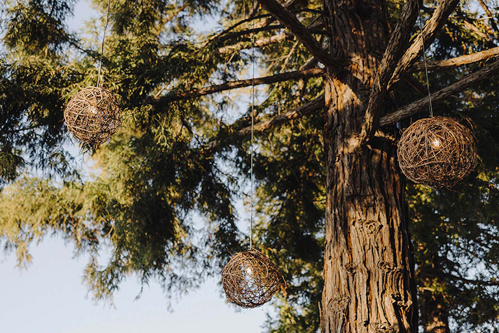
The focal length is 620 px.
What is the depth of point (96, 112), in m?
3.137
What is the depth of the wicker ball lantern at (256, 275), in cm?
304.9
